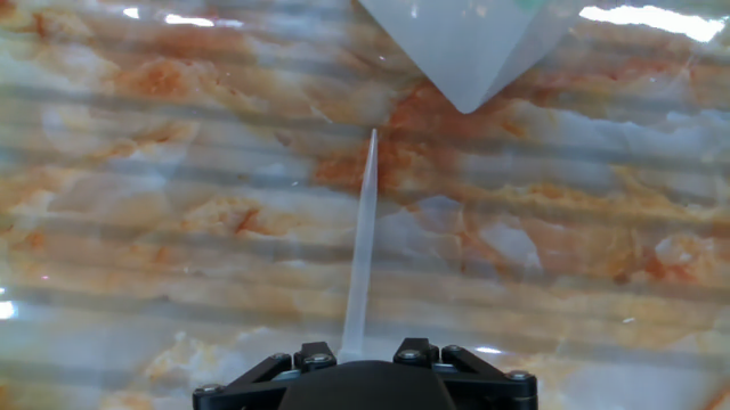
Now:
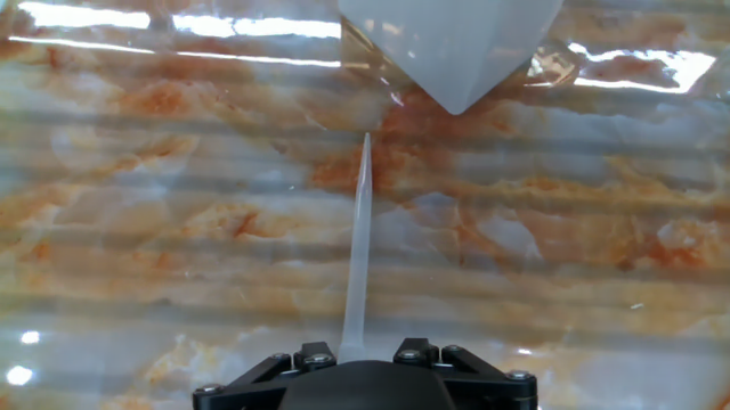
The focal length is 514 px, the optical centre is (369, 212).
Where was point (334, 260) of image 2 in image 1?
[336, 261]
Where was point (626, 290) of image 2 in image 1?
[620, 304]
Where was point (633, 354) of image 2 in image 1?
[621, 367]
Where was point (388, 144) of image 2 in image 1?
[395, 141]
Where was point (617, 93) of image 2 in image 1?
[629, 99]
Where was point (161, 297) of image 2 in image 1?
[160, 293]
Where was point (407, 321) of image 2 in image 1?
[406, 326]
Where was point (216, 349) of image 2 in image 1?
[216, 347]
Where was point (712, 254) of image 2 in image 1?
[705, 271]
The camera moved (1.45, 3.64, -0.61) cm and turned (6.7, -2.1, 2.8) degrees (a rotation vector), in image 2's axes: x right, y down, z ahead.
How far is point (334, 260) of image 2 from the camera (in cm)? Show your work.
Same point in image 1: (336, 261)
Lens distortion: small
Without the rotation = (336, 261) rotated by (-6.7, 2.1, -2.8) degrees = (358, 324)
Disparity in y = 324 − 260 = 64 px
Pixels from centre = 324 − 212 = 112 px
Depth = (focal length × move down − pixels from centre × move ahead) / disparity = (514 × 3.64 − 112 × (-0.61)) / 64 = (1870.96 − (-68.32)) / 64 = 1939.28 / 64 = 30.3 cm
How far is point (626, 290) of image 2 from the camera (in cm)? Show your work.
Same point in image 1: (620, 304)
Lens distortion: small
Without the rotation = (620, 304) rotated by (-6.7, 2.1, -2.8) degrees = (657, 356)
Disparity in y = 356 − 290 = 66 px
Pixels from centre = 356 − 212 = 144 px
Depth = (focal length × move down − pixels from centre × move ahead) / disparity = (514 × 3.64 − 144 × (-0.61)) / 66 = (1870.96 − (-87.84)) / 66 = 1958.8 / 66 = 29.7 cm
